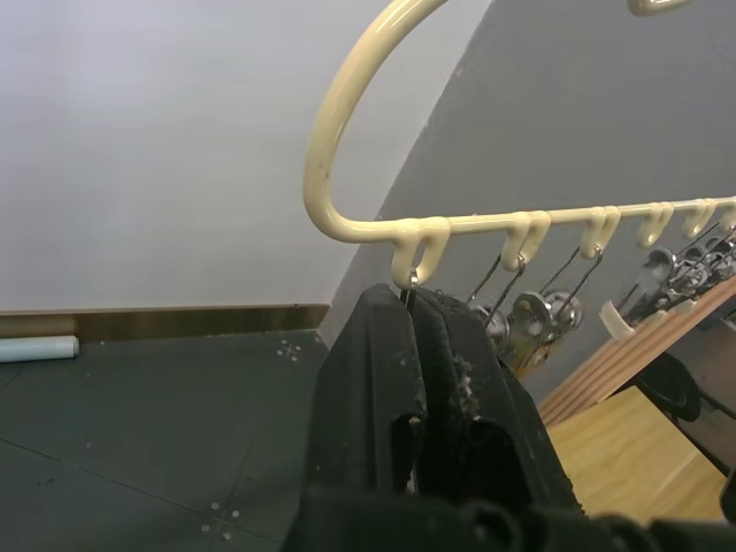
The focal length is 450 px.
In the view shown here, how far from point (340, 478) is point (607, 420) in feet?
1.496

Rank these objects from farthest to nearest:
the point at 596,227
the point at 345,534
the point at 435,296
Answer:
the point at 596,227
the point at 435,296
the point at 345,534

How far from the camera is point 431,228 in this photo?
4.00 inches

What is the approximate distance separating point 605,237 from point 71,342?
0.995 metres

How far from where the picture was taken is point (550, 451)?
6.3 cm

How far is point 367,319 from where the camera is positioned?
0.078 m

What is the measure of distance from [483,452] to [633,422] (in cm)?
46.4

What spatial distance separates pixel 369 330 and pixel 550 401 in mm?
658

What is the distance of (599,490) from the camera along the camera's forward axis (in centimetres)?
36.6

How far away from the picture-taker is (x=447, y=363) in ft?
0.229

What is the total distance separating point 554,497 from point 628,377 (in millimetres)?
583

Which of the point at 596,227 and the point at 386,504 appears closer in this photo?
the point at 386,504

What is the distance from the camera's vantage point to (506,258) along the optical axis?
0.133m

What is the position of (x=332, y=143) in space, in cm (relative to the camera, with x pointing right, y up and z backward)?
(-0.6, 2.2, -7.8)

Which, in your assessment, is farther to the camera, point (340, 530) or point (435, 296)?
point (435, 296)

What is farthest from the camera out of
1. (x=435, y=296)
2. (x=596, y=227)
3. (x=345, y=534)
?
(x=596, y=227)

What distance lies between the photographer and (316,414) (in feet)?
0.215

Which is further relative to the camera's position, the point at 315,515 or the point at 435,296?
the point at 435,296

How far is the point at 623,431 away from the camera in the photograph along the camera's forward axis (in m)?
0.426

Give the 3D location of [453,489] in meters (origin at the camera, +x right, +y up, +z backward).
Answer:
(0.012, -0.030, -0.063)

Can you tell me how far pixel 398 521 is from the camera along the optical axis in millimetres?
48

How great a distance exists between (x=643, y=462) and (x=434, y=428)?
0.434m

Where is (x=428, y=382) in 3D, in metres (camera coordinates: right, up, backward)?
(0.009, -0.017, -0.071)
